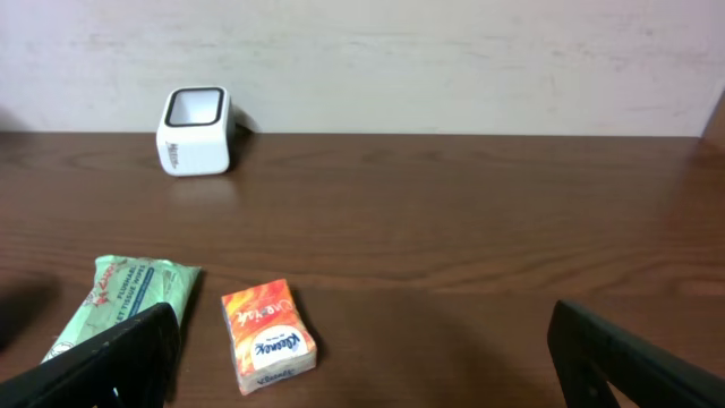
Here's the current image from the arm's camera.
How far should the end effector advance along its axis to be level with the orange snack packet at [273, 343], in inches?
about 4.3 in
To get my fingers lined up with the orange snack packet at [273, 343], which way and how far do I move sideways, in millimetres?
57 mm left
